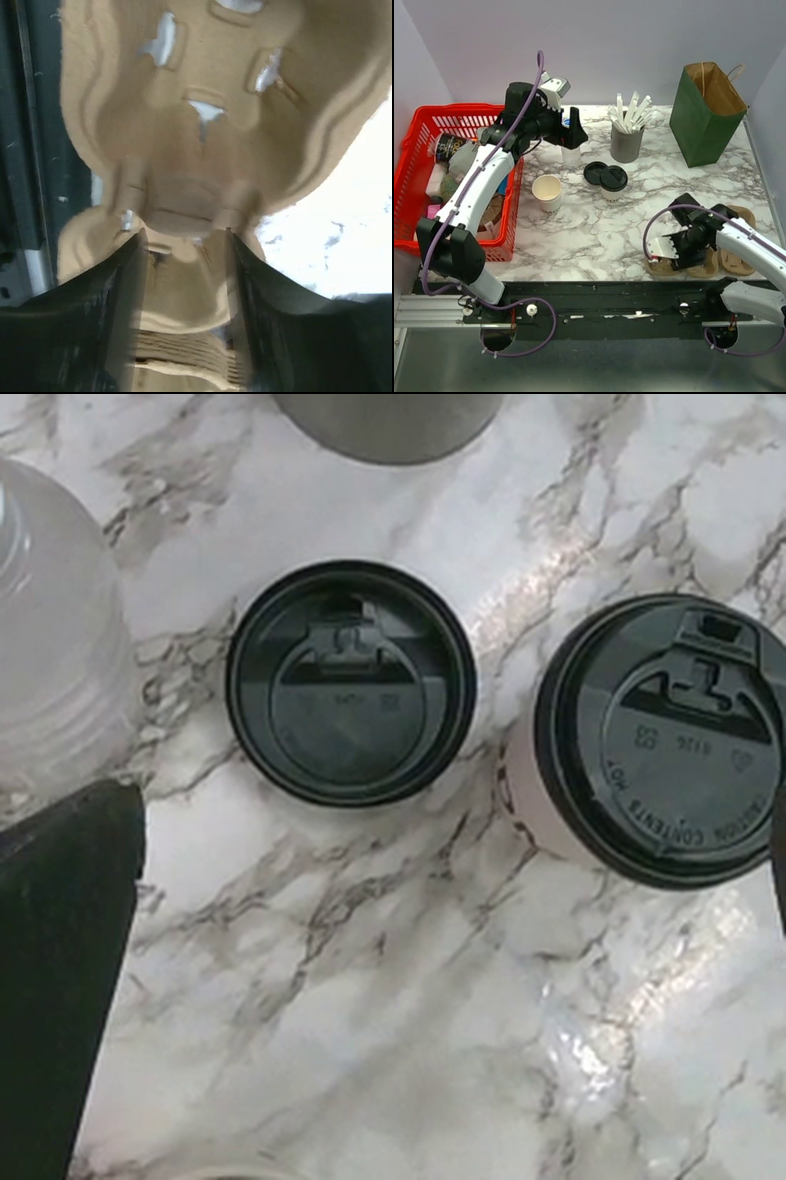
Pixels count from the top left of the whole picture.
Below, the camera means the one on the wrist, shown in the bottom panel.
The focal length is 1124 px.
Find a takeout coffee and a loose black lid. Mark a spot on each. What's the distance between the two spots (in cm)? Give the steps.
Takeout coffee: at (672, 741), depth ≈ 32.8 cm
Loose black lid: at (349, 695), depth ≈ 42.1 cm
Offset in the image plane ≈ 10.7 cm
Depth offset = 42.1 − 32.8 = 9.3 cm
Distance = √(offset in the image plane² + depth offset²) = √(10.7² + 9.3²) = 14.2 cm
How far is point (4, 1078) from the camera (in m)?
0.108
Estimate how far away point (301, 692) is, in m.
0.415
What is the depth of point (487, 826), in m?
0.430
